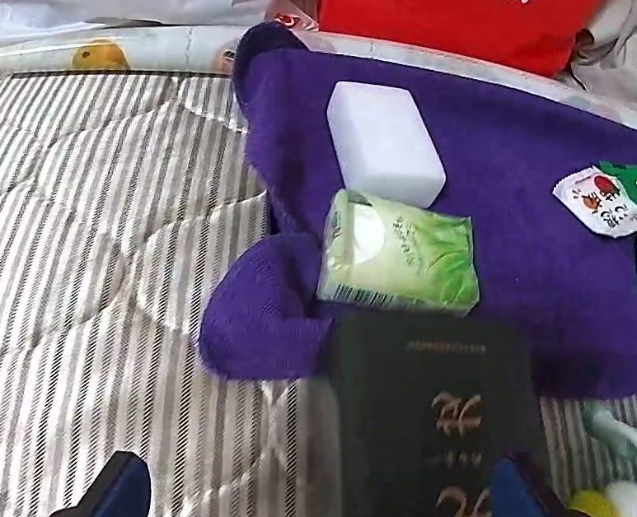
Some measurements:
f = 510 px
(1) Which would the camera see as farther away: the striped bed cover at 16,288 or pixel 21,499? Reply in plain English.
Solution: The striped bed cover at 16,288 is deeper.
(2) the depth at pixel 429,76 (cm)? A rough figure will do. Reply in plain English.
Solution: About 33 cm from the camera.
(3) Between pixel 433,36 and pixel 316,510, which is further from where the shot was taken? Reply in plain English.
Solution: It would be pixel 433,36.
